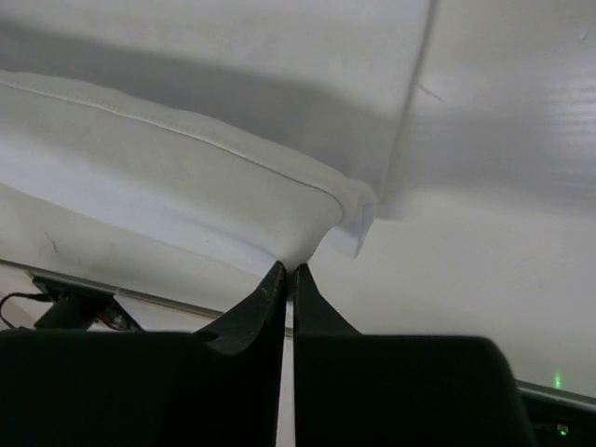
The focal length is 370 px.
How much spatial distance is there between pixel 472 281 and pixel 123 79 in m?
0.261

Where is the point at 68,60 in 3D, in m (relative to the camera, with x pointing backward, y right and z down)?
(-0.236, -0.155, -0.104)

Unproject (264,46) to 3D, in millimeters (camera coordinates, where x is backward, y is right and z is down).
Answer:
(-182, -21, -87)

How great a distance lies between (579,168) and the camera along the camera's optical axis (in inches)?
6.55

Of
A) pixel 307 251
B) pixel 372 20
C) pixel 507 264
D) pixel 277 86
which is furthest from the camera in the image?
pixel 507 264

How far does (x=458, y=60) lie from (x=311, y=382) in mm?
162

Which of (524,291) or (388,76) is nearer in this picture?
(388,76)

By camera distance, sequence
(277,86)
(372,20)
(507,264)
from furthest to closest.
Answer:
(507,264)
(277,86)
(372,20)

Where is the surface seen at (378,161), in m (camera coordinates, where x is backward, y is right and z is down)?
(-0.204, 0.040, -0.033)

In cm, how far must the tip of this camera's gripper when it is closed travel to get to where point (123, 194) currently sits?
8.5

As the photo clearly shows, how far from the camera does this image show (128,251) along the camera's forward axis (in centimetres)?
39.9

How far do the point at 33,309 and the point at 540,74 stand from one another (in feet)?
2.849

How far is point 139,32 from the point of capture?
20.2 cm

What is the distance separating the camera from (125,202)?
0.168 m

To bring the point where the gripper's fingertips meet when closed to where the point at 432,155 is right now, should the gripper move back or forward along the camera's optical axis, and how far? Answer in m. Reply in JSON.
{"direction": "forward", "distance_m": 0.040}

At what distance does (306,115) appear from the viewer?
0.200 m

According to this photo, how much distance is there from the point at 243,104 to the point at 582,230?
0.194m

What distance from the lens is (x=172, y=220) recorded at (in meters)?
0.162

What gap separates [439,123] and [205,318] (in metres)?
0.347

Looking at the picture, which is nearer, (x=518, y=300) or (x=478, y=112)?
(x=478, y=112)

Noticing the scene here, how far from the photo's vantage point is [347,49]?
16.8cm

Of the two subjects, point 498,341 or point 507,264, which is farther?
point 498,341

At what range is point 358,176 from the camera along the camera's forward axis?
0.708 ft

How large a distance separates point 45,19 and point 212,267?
22.5 cm

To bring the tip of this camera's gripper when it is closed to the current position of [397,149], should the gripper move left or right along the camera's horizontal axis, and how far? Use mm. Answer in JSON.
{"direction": "right", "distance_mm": 54}

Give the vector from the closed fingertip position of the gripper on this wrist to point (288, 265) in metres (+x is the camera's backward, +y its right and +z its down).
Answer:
(0.017, -0.001, -0.003)

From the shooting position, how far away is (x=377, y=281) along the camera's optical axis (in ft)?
0.908
